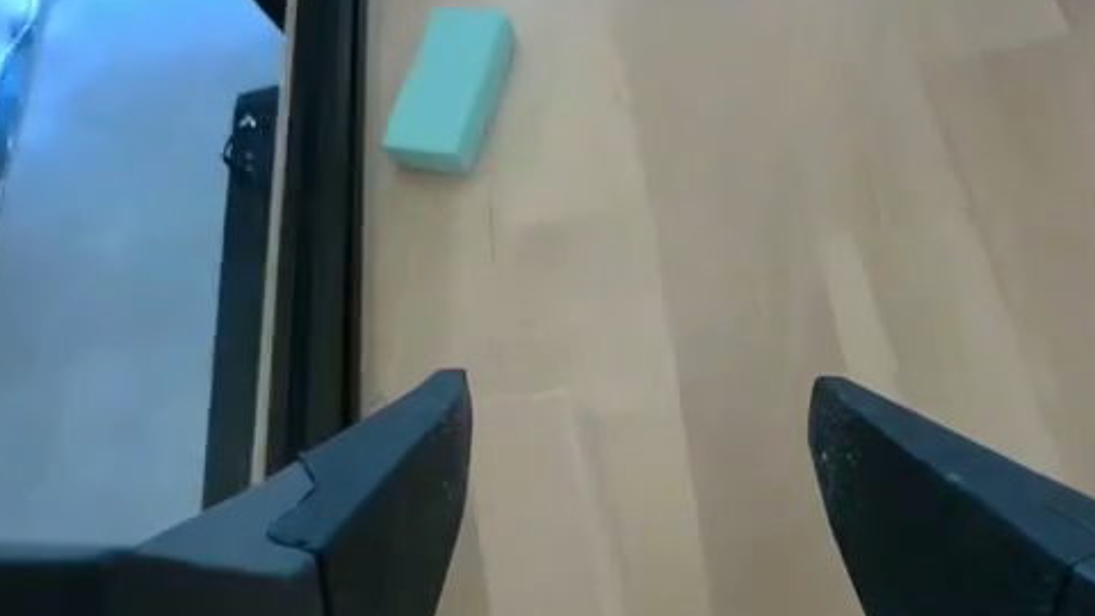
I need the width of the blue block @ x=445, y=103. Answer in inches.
1.2
